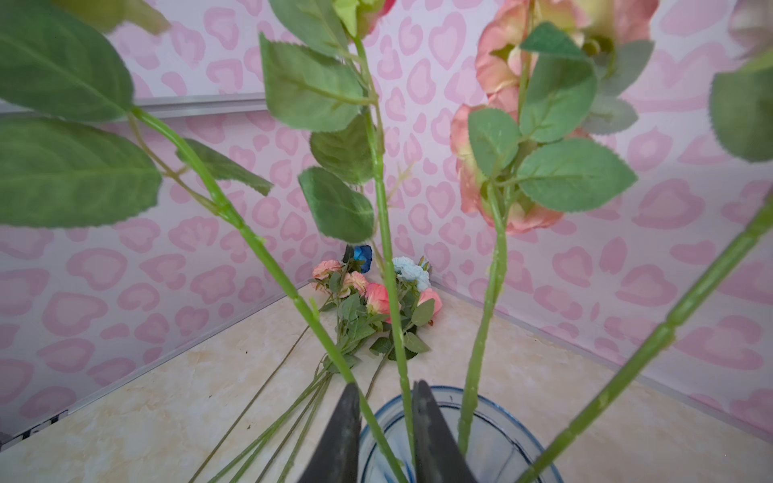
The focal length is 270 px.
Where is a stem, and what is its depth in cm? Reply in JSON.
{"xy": [661, 337], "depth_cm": 9.9}
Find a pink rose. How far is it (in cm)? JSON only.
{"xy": [331, 265], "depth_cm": 60.2}
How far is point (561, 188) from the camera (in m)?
0.117
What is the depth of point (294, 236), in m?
0.713
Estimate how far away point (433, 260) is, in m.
0.654
